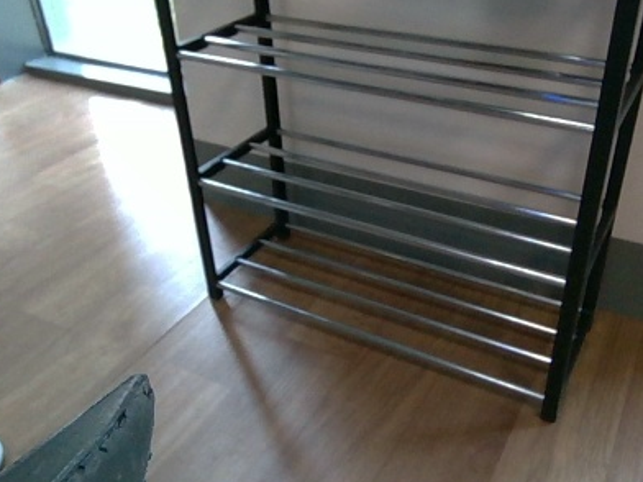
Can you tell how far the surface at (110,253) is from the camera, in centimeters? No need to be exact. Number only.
109

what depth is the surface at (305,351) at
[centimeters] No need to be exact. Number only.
86

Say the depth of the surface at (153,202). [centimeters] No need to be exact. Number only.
122

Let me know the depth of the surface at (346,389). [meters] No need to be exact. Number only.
0.80

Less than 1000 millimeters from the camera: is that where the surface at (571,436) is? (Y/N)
Y

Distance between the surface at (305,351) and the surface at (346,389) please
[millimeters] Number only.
88

